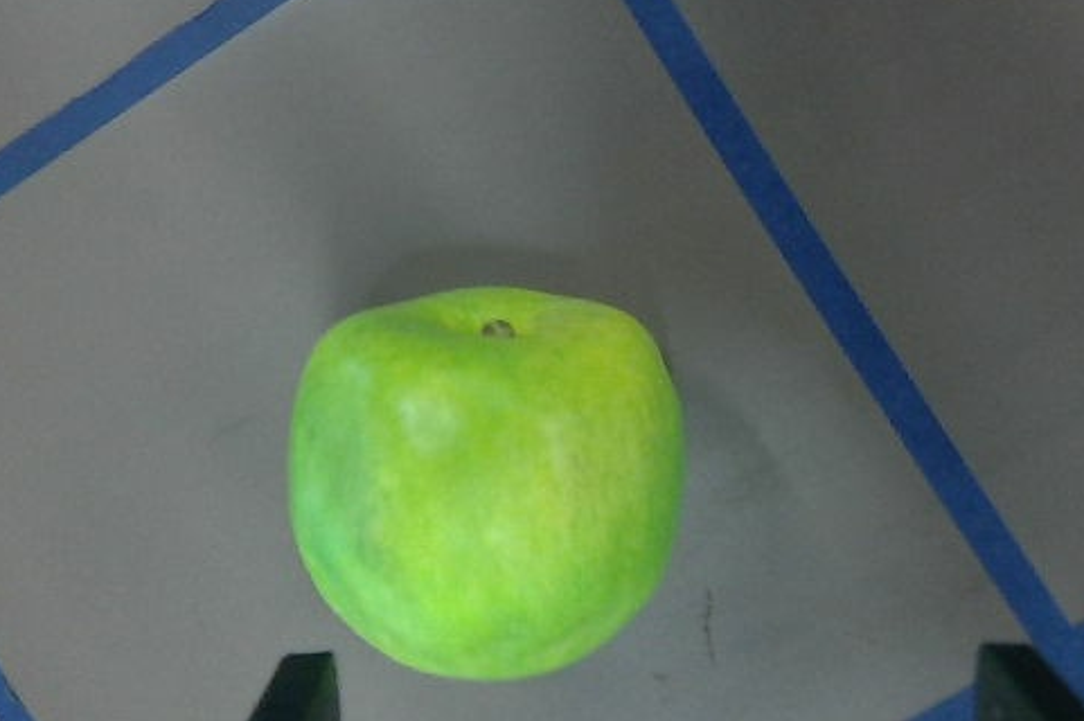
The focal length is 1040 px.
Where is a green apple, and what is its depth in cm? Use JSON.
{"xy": [485, 449], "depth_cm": 18.6}
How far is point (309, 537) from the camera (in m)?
0.20
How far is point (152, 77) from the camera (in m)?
0.25
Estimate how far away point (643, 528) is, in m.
0.20
